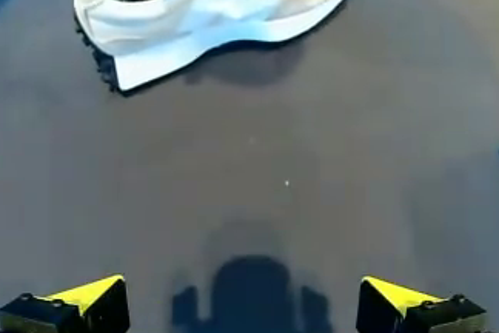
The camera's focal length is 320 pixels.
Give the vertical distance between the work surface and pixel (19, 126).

0.0 cm

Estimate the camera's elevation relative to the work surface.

26.6 cm

